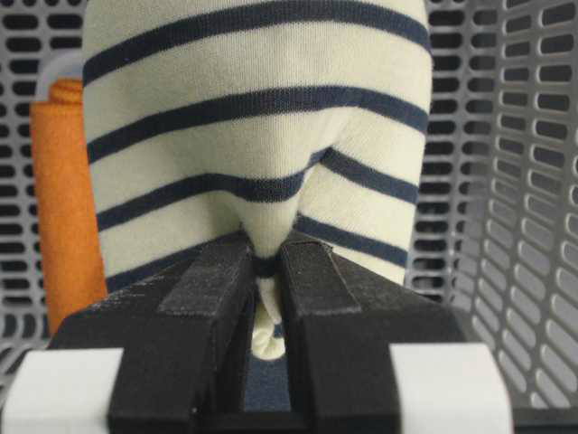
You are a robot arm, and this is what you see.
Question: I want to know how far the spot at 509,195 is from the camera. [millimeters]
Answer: Approximately 393 mm.

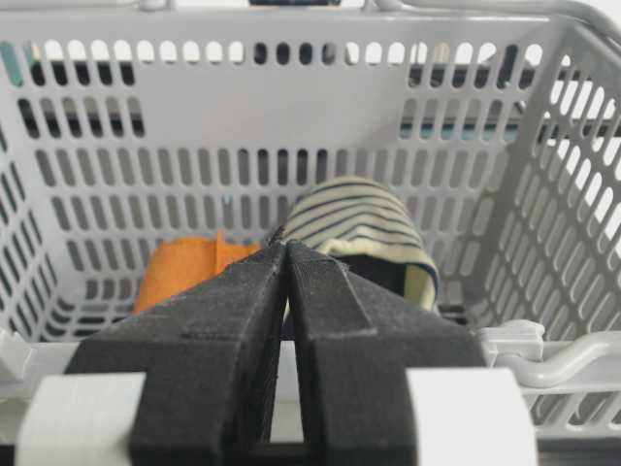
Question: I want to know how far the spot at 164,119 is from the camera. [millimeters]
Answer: Approximately 487 mm.

